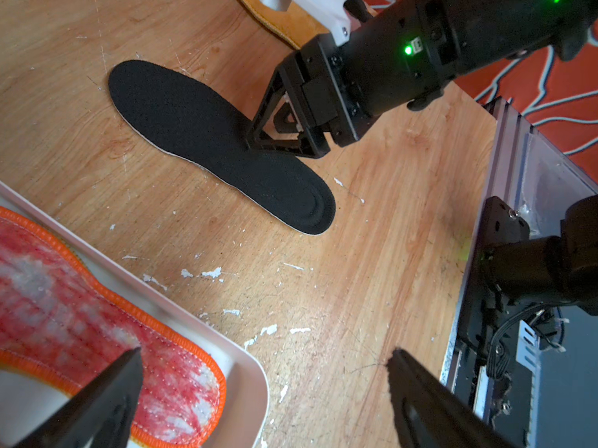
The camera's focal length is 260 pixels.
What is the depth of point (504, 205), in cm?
36.1
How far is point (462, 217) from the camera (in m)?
0.332
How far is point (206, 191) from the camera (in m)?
0.231
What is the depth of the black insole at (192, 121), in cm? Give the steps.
Real size ≈ 23.7 cm
Opposite edges: (110, 73), (335, 207)
Size in the image = √((335 - 110)² + (207 - 73)²) = 262 px
Distance from the camera = focal length × real size / size in the image = 260 × 23.7 / 262 = 23.5 cm
